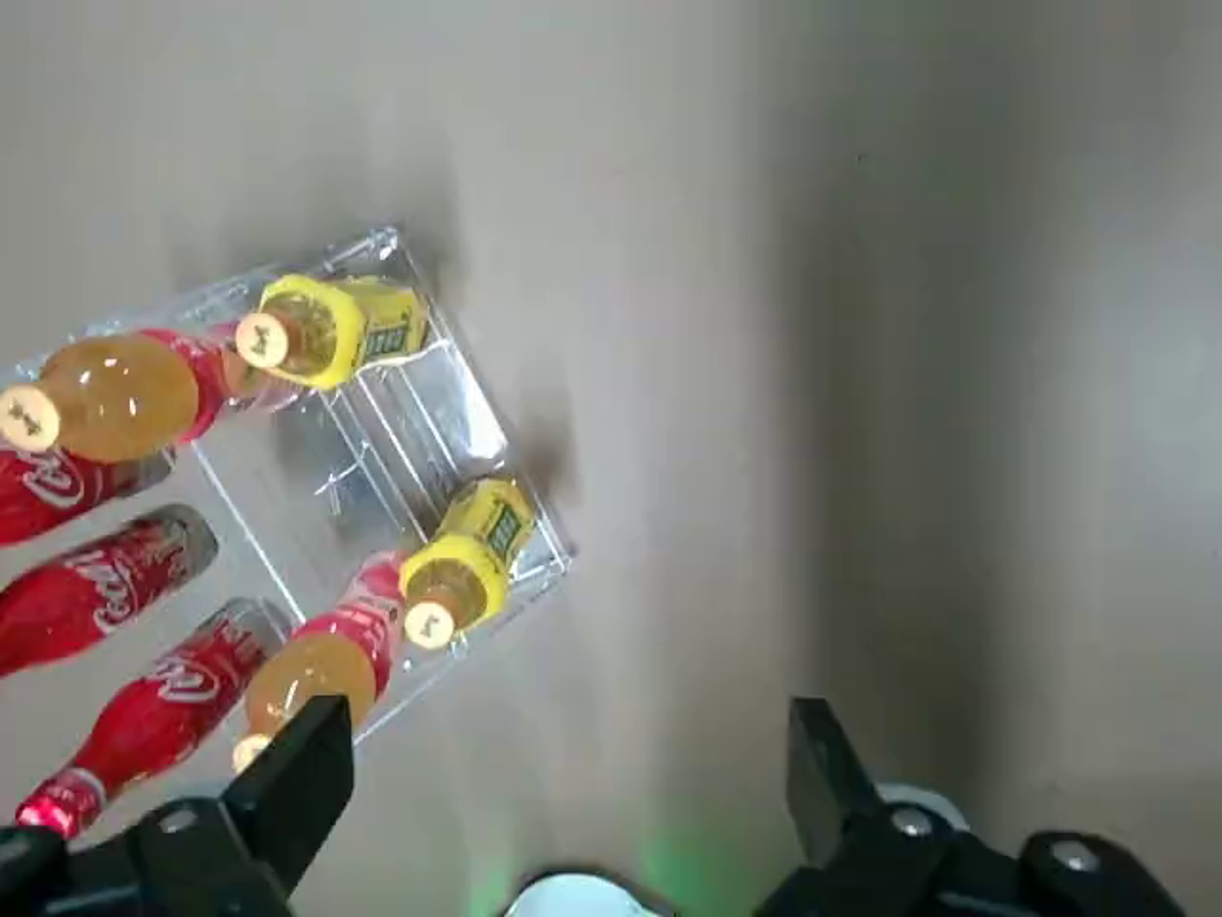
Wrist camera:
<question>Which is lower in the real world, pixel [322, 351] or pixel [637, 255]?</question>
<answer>Pixel [637, 255].</answer>
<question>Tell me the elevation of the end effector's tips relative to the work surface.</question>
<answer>46.8 cm.</answer>
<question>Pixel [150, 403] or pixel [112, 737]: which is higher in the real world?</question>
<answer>Pixel [112, 737].</answer>
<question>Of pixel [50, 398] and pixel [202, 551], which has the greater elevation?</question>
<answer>Pixel [50, 398].</answer>
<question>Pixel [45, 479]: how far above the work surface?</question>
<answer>24.6 cm.</answer>
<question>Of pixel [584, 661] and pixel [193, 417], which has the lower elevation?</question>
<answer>Pixel [584, 661].</answer>
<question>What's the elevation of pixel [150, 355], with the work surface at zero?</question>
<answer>23.2 cm.</answer>
